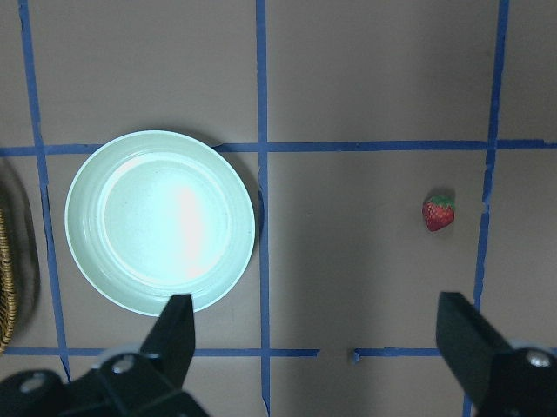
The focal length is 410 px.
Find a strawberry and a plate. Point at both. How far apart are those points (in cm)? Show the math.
Strawberry: at (438, 210), depth ≈ 40.6 cm
Plate: at (159, 219), depth ≈ 43.6 cm
Offset in the image plane ≈ 28.7 cm
Depth offset = 43.6 − 40.6 = 3.0 cm
Total distance = √(offset in the image plane² + depth offset²) = √(28.7² + 3.0²) = 28.9 cm
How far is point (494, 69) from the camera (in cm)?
40.6
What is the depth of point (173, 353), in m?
0.120
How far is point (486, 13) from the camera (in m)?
0.396
